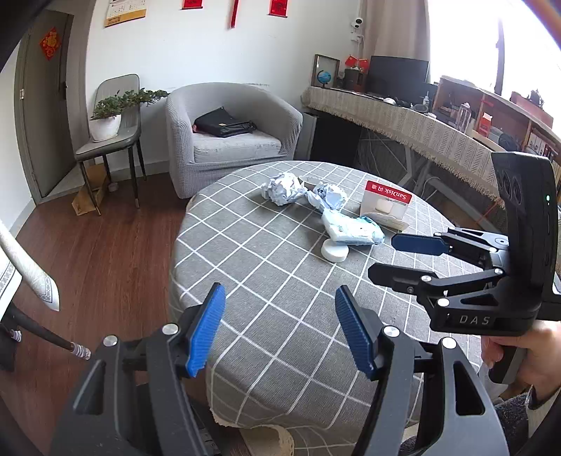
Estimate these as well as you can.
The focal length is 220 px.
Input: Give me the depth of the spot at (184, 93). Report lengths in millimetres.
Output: 1025 mm
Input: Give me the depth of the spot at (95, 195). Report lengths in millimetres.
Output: 1015 mm
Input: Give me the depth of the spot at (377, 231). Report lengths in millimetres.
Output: 246 mm
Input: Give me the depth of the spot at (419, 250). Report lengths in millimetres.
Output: 177 mm
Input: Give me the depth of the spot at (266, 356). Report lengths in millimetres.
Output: 146 mm
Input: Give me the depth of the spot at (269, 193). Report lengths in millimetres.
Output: 307 mm
